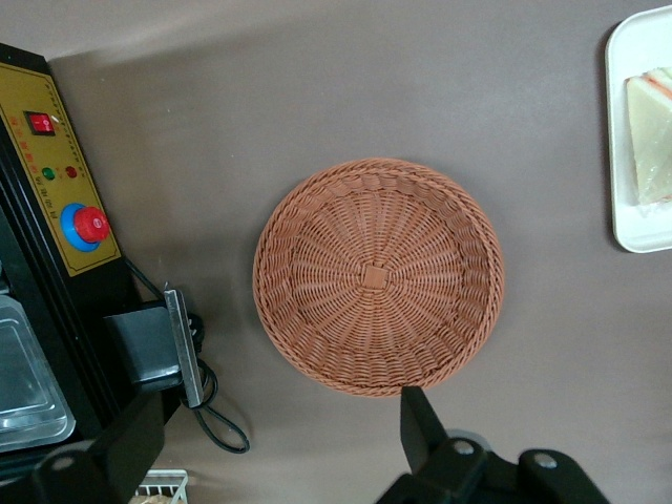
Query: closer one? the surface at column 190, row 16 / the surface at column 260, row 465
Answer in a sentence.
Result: Between the surface at column 190, row 16 and the surface at column 260, row 465, the one more in the foreground is the surface at column 190, row 16.
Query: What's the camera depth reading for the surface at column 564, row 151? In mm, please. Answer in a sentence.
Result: The photo places the surface at column 564, row 151 at a depth of 479 millimetres.
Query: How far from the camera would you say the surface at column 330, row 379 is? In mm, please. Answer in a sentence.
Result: The surface at column 330, row 379 appears at a camera distance of 515 millimetres.
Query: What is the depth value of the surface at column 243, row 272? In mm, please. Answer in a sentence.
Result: Relative to the camera, the surface at column 243, row 272 sits at a depth of 547 millimetres.
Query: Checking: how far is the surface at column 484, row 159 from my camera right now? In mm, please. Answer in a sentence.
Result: The depth of the surface at column 484, row 159 is 487 millimetres.
